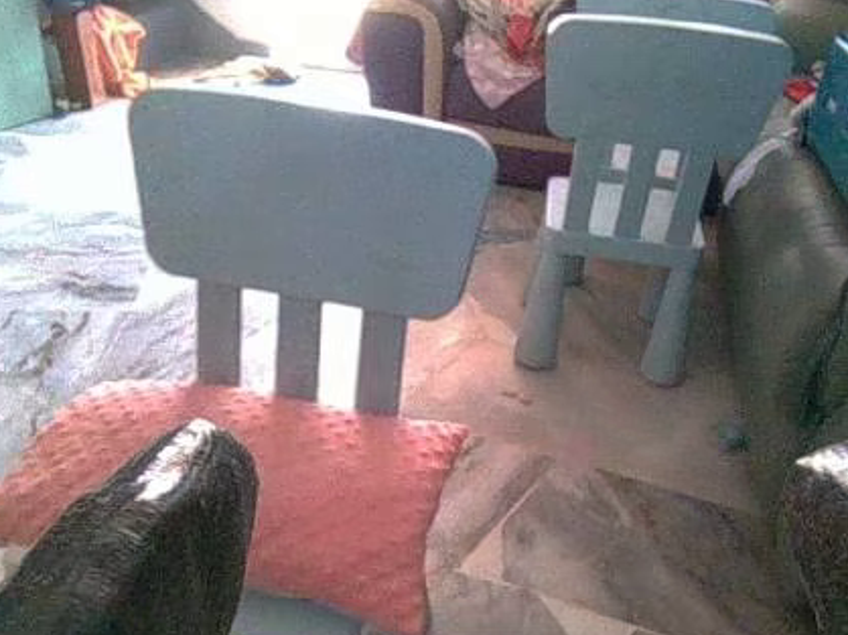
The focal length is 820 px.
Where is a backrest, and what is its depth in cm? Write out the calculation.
Location: (311, 203)
Opposite edges: (144, 219), (466, 276)
Size in the image = √((466 - 144)² + (276 - 219)²) = 327 px
Physical size ≈ 34.1 cm
Distance from the camera = focal length × physical size / size in the image = 820 × 34.1 / 327 = 85.5 cm
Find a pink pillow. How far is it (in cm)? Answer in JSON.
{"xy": [351, 481], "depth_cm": 76.6}
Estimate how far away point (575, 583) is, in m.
1.182
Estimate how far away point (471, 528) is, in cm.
125.4
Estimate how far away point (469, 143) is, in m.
0.755
